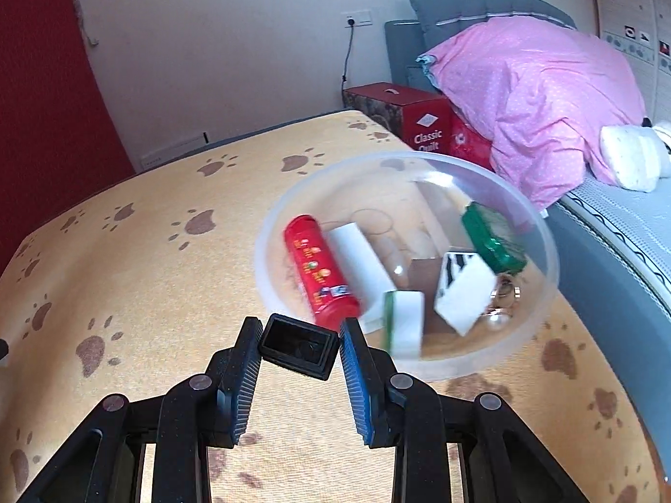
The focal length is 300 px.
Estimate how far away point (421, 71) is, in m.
1.258
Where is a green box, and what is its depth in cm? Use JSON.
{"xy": [493, 240], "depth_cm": 17.8}
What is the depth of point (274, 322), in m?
0.114
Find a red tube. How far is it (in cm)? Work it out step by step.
Pixel: (321, 272)
Edge pixels: (301, 282), (336, 264)
Apparent span = sqrt((336 - 301)**2 + (282 - 264)**2) = 39 px
Real span ~ 2.5 cm
Distance = focal length * real span / apparent span = 300 * 2.5 / 39 = 19.2 cm
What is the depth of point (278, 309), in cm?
17.4
